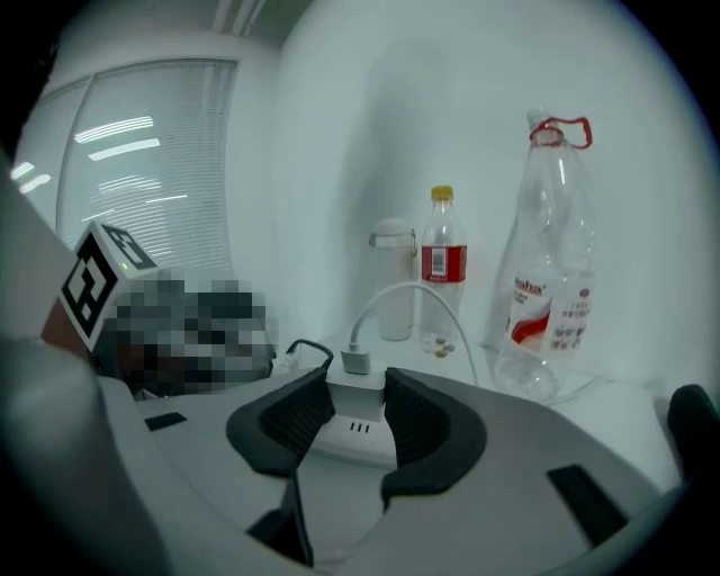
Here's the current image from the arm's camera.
Compare the depth of the power strip near (x=347, y=434) and point (x=353, y=296). Which is farther?
point (x=353, y=296)
please estimate depth for the white charger near (x=358, y=399)
In cm, please. A rough figure will do.
about 9cm
Estimate the true distance between the white charger near (x=358, y=399) and point (x=366, y=408). In cm, please. A rough figure will do.
about 1cm
How far does point (x=438, y=329) lie from the point of view of this shot? In cm, please. A rough figure will do.
about 25cm
Depth of point (x=366, y=408) from the viewer? In cm, please. A rough figure will do.
about 9cm
camera to point (x=269, y=302) distance pls
In cm, please. A rough figure will do.
about 88cm
Can you tell how far point (x=248, y=375) is from the camera? In cm, please. A rough figure will do.
about 12cm
Could you work out the distance between point (x=444, y=254) and the power strip near (x=347, y=434)? In cm, please. A rough figure will do.
about 23cm
